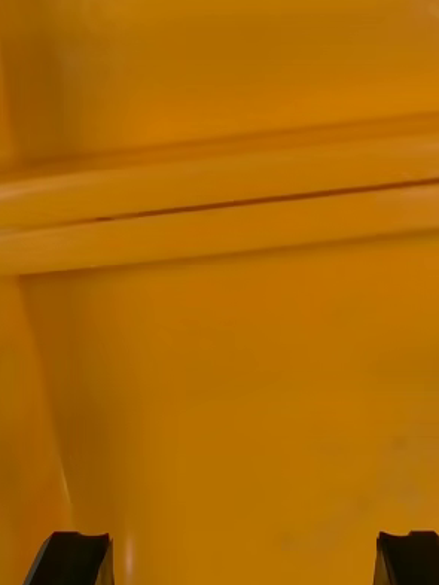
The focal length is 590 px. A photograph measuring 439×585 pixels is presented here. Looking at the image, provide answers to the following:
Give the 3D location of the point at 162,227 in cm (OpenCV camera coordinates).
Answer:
(-1.8, -2.2, 19.3)

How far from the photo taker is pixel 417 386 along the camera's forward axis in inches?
10.82

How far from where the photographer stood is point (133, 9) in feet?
0.769

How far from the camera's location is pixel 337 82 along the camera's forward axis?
0.784ft

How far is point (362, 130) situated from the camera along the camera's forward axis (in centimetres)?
22.0

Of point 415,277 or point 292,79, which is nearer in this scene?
point 292,79

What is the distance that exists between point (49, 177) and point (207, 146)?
0.073m

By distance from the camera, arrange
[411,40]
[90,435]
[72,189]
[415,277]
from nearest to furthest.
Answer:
[72,189] → [411,40] → [415,277] → [90,435]

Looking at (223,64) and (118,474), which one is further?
(118,474)

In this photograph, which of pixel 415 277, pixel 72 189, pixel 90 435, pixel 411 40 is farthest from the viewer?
pixel 90 435

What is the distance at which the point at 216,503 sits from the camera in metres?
0.295

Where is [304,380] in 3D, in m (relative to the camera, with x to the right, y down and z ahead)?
(0.040, 0.041, 0.276)

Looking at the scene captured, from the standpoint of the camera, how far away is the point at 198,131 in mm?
246

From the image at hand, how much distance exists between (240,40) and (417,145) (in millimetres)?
94

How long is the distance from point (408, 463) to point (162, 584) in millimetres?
140

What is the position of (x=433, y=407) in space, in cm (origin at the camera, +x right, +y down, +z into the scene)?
(10.2, 5.4, 27.8)

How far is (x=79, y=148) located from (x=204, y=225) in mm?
89

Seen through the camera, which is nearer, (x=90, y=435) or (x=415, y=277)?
(x=415, y=277)

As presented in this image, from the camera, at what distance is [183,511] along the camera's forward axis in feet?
0.972

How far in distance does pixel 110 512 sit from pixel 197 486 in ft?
0.149

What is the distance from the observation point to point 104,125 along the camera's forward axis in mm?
247

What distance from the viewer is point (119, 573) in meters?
0.307

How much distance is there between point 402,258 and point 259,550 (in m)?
0.163
